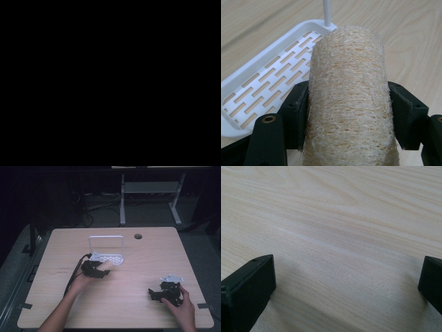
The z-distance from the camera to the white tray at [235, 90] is 16.0 cm.
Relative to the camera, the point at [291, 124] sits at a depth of 6.6 cm.
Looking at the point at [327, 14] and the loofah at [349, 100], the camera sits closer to the loofah at [349, 100].
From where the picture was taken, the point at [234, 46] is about 19.5 cm away.
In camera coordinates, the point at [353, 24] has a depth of 21.2 cm.
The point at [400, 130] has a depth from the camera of 7.3 cm.
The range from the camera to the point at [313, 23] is 19.6 cm.
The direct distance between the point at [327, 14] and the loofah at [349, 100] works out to 14.0 cm.
